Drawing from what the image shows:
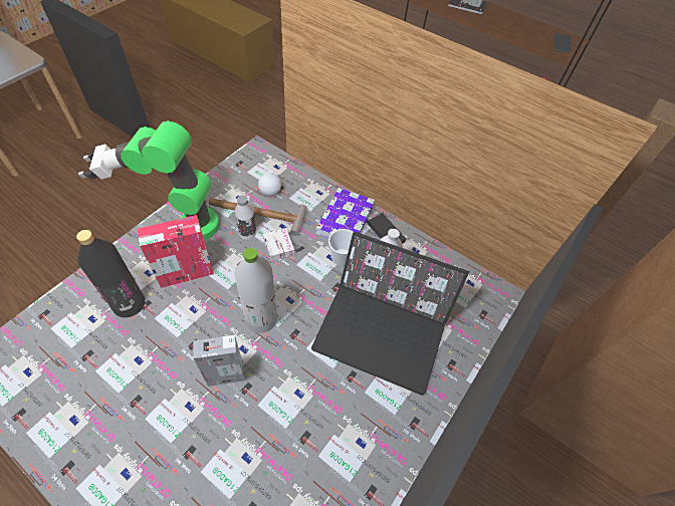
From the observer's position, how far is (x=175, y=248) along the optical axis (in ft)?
3.80

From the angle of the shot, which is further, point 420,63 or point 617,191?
point 617,191

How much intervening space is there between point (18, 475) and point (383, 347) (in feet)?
4.46

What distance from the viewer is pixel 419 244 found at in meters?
1.42

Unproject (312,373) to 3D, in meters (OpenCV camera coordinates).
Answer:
(-0.063, 0.310, 1.155)

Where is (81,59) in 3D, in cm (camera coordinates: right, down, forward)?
(-129.5, -97.8, 225.9)

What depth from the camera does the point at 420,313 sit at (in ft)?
4.10

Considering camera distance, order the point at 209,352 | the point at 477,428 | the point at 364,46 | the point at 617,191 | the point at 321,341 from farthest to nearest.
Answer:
the point at 617,191, the point at 364,46, the point at 321,341, the point at 209,352, the point at 477,428

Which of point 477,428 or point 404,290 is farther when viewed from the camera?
point 404,290

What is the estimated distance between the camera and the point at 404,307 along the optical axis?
1.26 meters

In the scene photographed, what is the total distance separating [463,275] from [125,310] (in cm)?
88.4

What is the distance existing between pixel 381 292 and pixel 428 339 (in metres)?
0.18

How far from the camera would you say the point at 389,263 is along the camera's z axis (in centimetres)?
119.8

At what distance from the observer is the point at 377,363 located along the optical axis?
1.17 meters

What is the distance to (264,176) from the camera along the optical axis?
4.747 ft

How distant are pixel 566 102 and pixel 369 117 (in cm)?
61.2

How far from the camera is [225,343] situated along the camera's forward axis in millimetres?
995
